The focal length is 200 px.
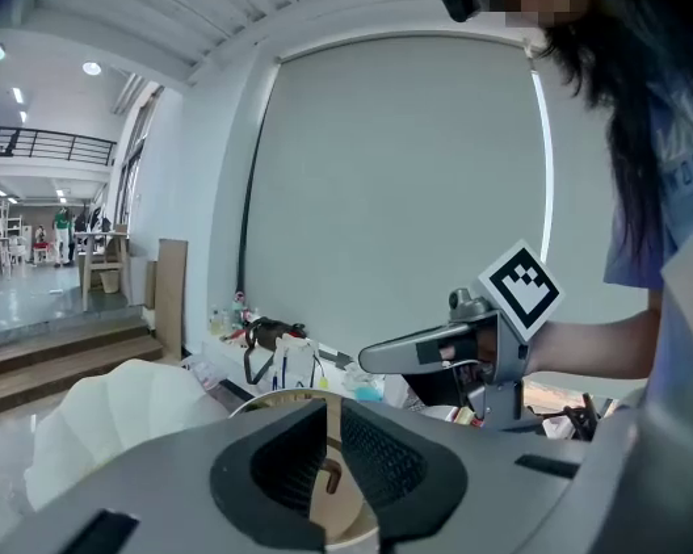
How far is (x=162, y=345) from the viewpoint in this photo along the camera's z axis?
121.1 cm

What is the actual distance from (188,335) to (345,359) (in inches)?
50.04

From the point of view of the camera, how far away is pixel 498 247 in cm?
75.3

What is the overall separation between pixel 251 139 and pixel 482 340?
1661 millimetres

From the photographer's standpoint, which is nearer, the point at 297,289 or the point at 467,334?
the point at 467,334

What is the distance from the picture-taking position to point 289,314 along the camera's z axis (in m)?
1.177

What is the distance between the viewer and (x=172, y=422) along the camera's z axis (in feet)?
1.527

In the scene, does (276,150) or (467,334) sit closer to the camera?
(467,334)

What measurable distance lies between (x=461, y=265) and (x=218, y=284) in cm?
140.8

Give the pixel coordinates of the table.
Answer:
(331,492)

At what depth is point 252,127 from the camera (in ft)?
3.851

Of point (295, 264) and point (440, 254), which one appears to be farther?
point (295, 264)

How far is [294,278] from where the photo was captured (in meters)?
1.153

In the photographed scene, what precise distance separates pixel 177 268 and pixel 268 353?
1025mm

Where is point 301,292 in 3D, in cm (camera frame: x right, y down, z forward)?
(-26.4, 8.6, 113.8)

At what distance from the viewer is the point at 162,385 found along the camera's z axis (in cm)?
52.6

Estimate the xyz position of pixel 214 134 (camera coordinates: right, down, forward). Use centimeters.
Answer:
(-88.8, -102.1, 108.0)

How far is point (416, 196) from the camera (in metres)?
0.880
